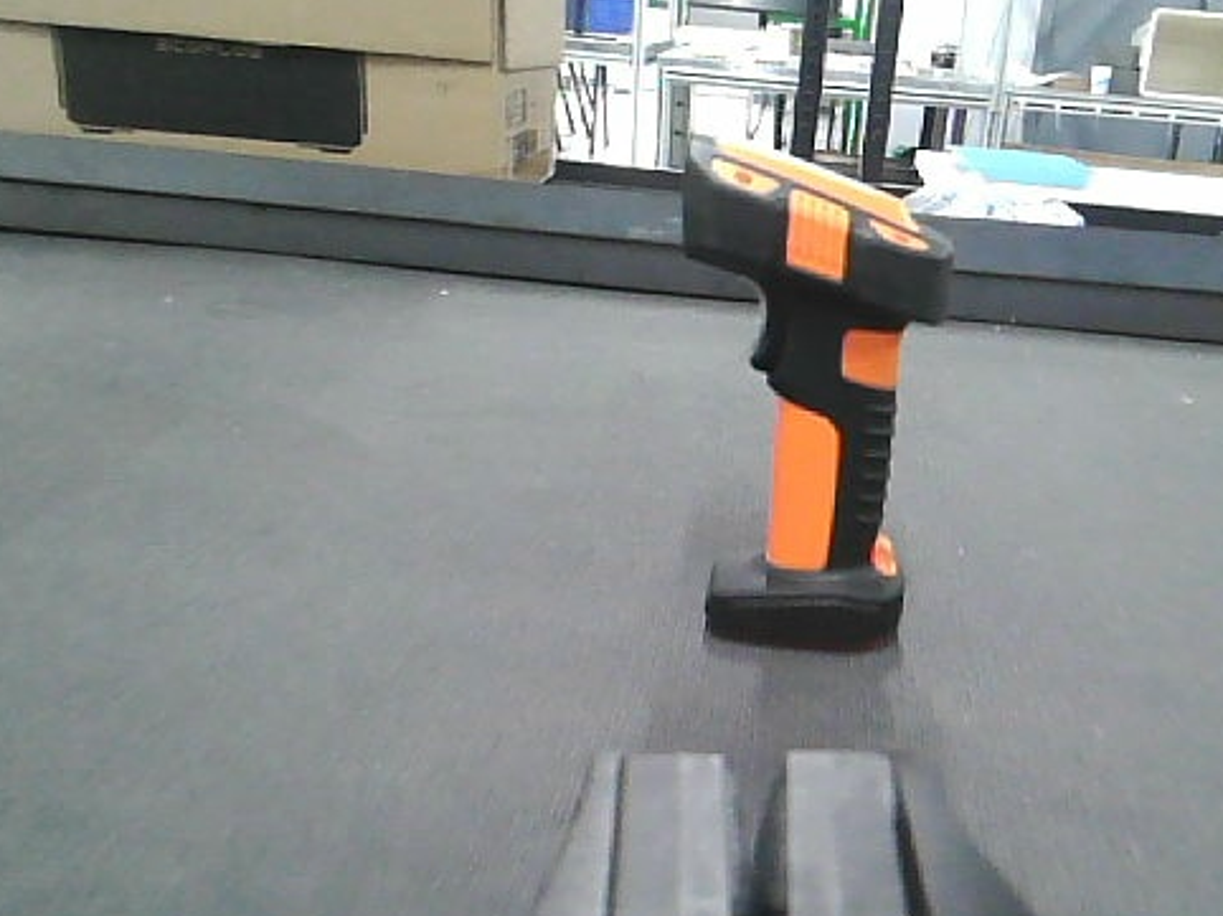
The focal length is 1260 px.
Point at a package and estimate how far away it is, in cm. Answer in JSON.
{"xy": [343, 107], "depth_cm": 99.6}
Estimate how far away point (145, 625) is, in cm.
46.0
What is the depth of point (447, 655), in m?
0.457
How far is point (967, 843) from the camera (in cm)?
9.8
